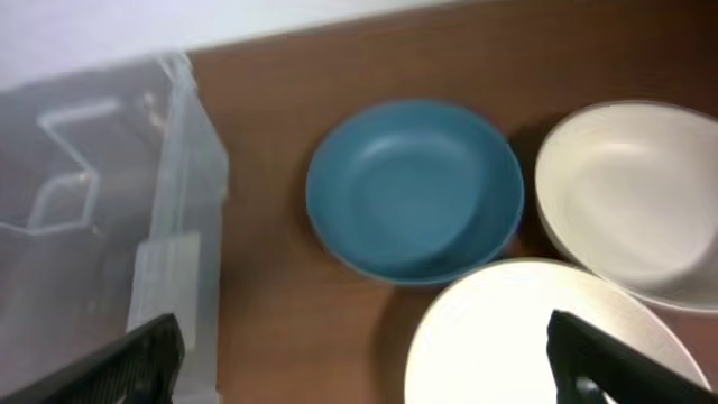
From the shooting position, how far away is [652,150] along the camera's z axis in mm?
367

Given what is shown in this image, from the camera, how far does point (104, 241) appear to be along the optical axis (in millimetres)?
406

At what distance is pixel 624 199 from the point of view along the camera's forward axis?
356 millimetres

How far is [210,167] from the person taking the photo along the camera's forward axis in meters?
0.378

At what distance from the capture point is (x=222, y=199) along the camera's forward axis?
41.4cm

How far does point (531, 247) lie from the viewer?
1.132 feet

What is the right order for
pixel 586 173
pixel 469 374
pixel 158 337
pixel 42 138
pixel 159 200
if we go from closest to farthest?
1. pixel 158 337
2. pixel 159 200
3. pixel 469 374
4. pixel 586 173
5. pixel 42 138

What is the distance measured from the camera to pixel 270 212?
401 millimetres

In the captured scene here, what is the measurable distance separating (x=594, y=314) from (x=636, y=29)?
0.406 m

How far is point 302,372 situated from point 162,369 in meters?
0.254

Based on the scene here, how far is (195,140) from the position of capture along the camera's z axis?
0.336 metres

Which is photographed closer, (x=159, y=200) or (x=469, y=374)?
(x=159, y=200)

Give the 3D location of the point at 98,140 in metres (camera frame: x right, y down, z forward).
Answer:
(-0.289, -0.067, 0.405)

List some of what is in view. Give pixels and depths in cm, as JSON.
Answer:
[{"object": "cream bowl", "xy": [628, 195], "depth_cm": 35.7}, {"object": "blue plate", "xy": [415, 185], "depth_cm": 38.9}, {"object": "white plate", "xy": [505, 338], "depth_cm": 30.8}]

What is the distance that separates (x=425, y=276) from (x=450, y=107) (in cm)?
17.7

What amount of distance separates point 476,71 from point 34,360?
581 mm

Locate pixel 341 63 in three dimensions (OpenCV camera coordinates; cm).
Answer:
(-2.0, -19.2, 50.8)

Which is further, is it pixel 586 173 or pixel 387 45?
pixel 387 45
